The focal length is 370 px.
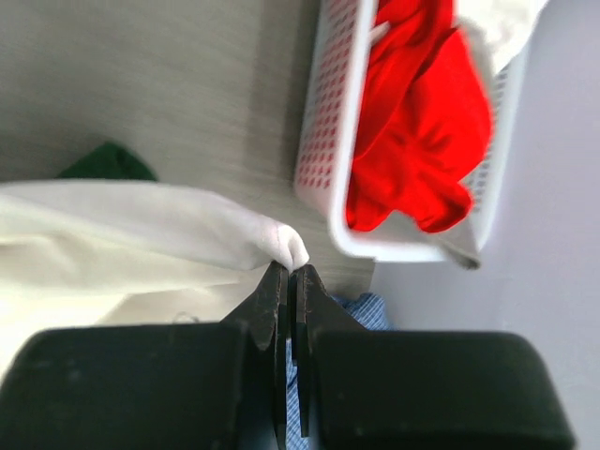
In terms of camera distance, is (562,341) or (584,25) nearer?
(562,341)

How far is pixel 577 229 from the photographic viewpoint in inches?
14.66

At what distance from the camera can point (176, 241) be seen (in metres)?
0.168

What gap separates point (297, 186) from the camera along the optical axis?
356 mm

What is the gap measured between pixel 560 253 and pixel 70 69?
0.467 metres

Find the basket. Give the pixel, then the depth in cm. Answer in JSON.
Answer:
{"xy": [320, 141], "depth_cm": 31.2}

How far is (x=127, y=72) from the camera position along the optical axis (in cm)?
26.3

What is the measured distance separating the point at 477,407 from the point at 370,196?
29.6 cm

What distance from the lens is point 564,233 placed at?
0.381 metres

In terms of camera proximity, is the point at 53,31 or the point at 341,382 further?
the point at 53,31

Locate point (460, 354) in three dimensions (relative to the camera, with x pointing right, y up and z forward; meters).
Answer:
(0.014, -0.012, 0.033)

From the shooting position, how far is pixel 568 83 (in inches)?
15.67

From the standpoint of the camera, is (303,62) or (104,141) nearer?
(104,141)

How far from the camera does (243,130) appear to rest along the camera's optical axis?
32.9 centimetres

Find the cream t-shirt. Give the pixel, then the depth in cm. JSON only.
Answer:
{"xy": [131, 233], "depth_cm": 16.5}

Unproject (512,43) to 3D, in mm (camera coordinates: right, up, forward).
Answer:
(231, 198, 397)

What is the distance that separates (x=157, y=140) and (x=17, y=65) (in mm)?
93

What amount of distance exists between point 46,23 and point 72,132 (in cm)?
6.7

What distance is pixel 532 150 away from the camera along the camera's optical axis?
1.364 feet
